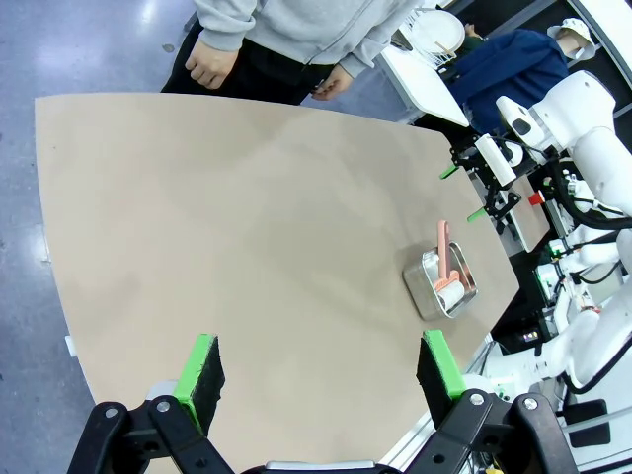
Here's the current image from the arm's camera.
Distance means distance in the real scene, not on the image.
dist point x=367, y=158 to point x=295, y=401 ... 0.513 m
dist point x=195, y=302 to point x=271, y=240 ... 0.145 m
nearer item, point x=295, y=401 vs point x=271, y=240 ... Point x=295, y=401
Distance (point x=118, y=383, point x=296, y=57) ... 0.675 m
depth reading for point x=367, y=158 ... 0.731 m
